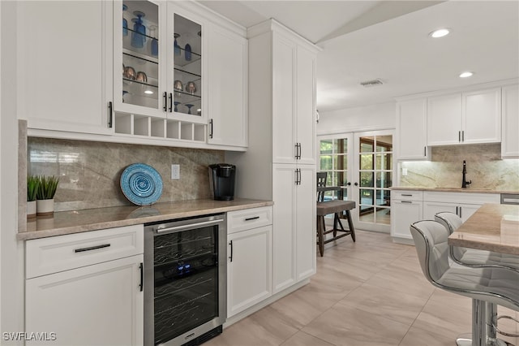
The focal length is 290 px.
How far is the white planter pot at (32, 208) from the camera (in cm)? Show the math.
Edge pixels: (31, 201), (31, 218)
True size ≈ 9.5 cm
Size in the image = 218 − 201 = 17 px
Distance from the camera = focal length × true size ÷ size in the image = 290 × 9.5 ÷ 17 = 162.1 cm
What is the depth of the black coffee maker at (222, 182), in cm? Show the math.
Edge pixels: (222, 163), (222, 200)
True size ≈ 33.1 cm
Size in the image = 200 − 163 = 37 px
Distance from the camera = focal length × true size ÷ size in the image = 290 × 33.1 ÷ 37 = 259.4 cm
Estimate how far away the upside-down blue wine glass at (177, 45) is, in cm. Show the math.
Edge pixels: (176, 33), (177, 55)
True size ≈ 16.9 cm
Size in the image = √((177 − 176)² + (55 − 33)²) = 22 px
Distance from the camera = focal length × true size ÷ size in the image = 290 × 16.9 ÷ 22 = 222.8 cm
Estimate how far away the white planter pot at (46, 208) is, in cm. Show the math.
Edge pixels: (36, 206), (54, 206)
True size ≈ 10.7 cm
Size in the image = 54 − 36 = 18 px
Distance from the camera = focal length × true size ÷ size in the image = 290 × 10.7 ÷ 18 = 172.4 cm
